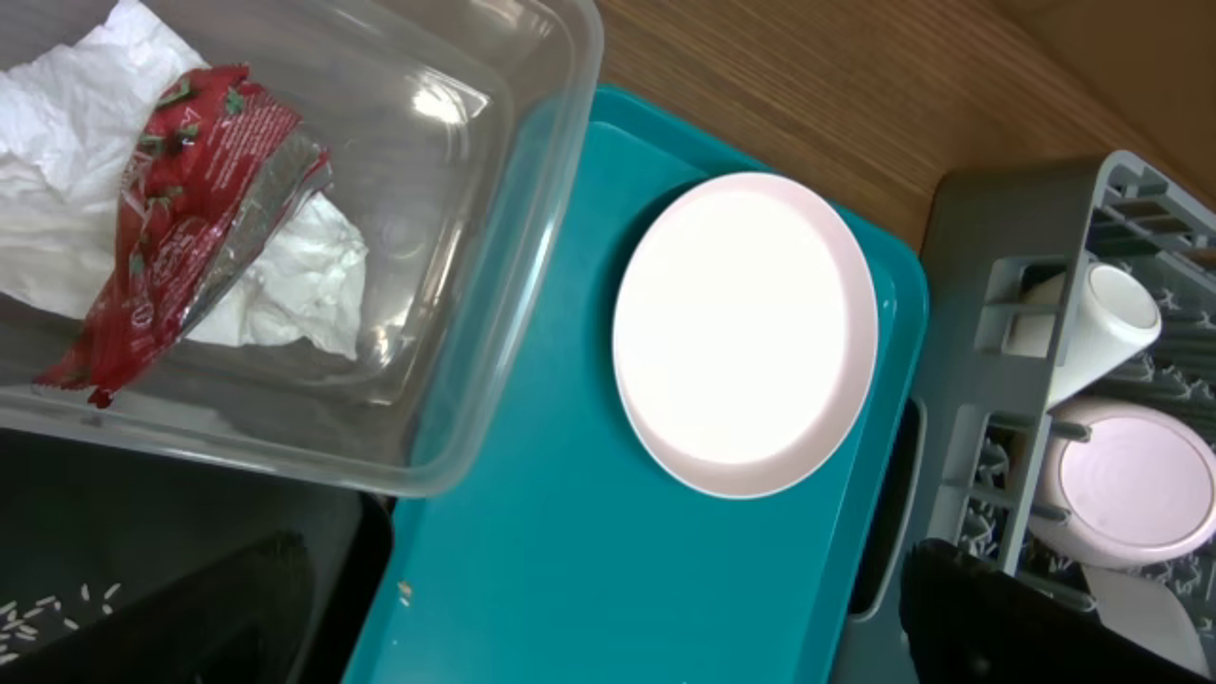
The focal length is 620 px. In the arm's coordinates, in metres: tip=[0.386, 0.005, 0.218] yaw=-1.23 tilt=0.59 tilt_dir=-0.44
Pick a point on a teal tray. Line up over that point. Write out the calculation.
Teal tray: at (593, 576)
Where the gripper would land: (449, 422)
Offset right in the picture ≈ 0.099 m
Offset up in the picture ≈ -0.110 m
Picture right, in the arm's axes = (cos(yaw), sin(yaw)) = (cos(-1.23), sin(-1.23)) = (0.334, -0.942)
Picture up, in the arm's axes = (-sin(yaw), cos(yaw)) = (0.942, 0.334)
Move = offset right · picture right + offset up · picture up = 0.099 · (0.334, -0.942) + (-0.110) · (0.942, 0.334) = (-0.071, -0.130) m
New position = tip + move = (0.386, 0.005) + (-0.071, -0.130) = (0.315, -0.125) m
Distance to move = √((-0.071)² + (-0.130)²) = 0.148 m
Lined up before the move (within 0.02 m)? 0.148 ≥ 0.02, so no
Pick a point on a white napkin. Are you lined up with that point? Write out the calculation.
White napkin: at (78, 95)
Where the gripper would land: (449, 422)
Offset right in the picture ≈ -0.117 m
Offset up in the picture ≈ 0.113 m
Picture right, in the arm's axes = (cos(yaw), sin(yaw)) = (cos(-1.23), sin(-1.23)) = (0.334, -0.942)
Picture up, in the arm's axes = (-sin(yaw), cos(yaw)) = (0.942, 0.334)
Move = offset right · picture right + offset up · picture up = -0.117 · (0.334, -0.942) + 0.113 · (0.942, 0.334) = (0.067, 0.148) m
New position = tip + move = (0.386, 0.005) + (0.067, 0.148) = (0.453, 0.153) m
Distance to move = √(0.067² + 0.148²) = 0.162 m
Lined up (within 0.02 m)? 0.162 ≥ 0.02, so no
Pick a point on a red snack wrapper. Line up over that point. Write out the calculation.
Red snack wrapper: at (225, 168)
Where the gripper would land: (449, 422)
Offset right in the picture ≈ -0.070 m
Offset up in the picture ≈ 0.086 m
Picture right, in the arm's axes = (cos(yaw), sin(yaw)) = (cos(-1.23), sin(-1.23)) = (0.334, -0.942)
Picture up, in the arm's axes = (-sin(yaw), cos(yaw)) = (0.942, 0.334)
Move = offset right · picture right + offset up · picture up = -0.070 · (0.334, -0.942) + 0.086 · (0.942, 0.334) = (0.058, 0.095) m
New position = tip + move = (0.386, 0.005) + (0.058, 0.095) = (0.444, 0.100) m
Distance to move = √(0.058² + 0.095²) = 0.111 m
Lined up before the move (within 0.02 m)? 0.111 ≥ 0.02, so no
